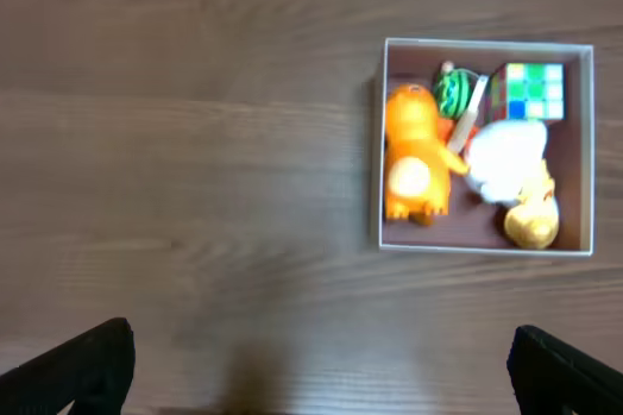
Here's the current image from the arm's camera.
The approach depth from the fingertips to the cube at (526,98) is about 32.3 centimeters.
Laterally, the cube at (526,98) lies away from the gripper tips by 20.2 centimeters right.
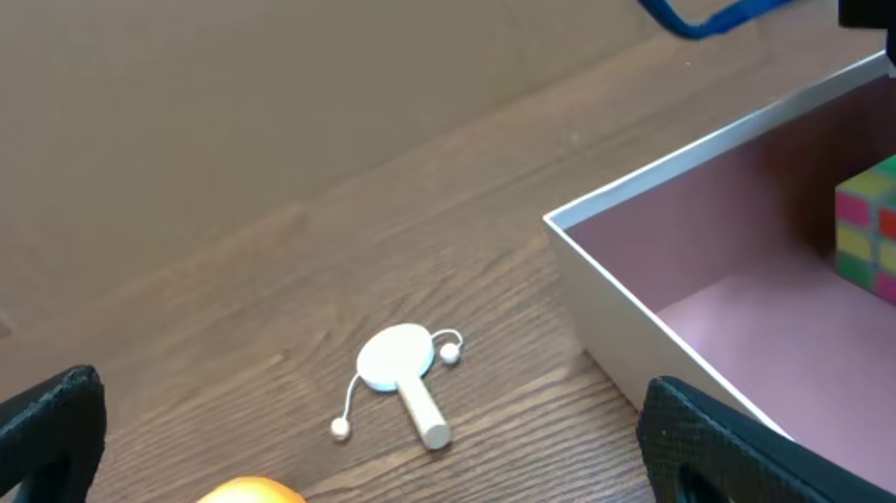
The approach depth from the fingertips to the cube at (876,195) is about 14.4 centimeters.
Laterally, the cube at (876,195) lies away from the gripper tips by 21.8 centimeters right.
